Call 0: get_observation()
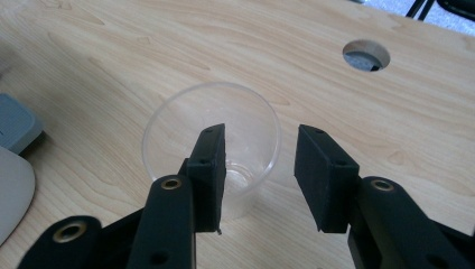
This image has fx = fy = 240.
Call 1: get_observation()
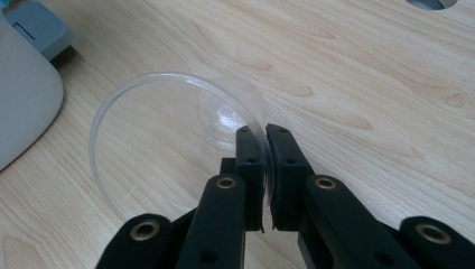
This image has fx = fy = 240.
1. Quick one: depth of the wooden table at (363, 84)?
~195 mm.
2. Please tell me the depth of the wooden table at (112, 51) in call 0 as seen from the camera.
~301 mm.
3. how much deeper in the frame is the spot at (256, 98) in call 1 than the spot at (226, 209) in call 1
~135 mm.
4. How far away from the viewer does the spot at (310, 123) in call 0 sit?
~230 mm.
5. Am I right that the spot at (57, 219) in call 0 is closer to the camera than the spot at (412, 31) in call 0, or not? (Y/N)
Y.
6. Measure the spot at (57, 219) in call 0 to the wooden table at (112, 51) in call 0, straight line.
~200 mm.
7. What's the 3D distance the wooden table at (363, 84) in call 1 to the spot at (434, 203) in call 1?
~97 mm.
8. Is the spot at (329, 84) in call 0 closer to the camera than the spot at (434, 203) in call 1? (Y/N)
N.
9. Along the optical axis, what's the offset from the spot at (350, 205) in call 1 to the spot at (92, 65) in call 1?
~166 mm.
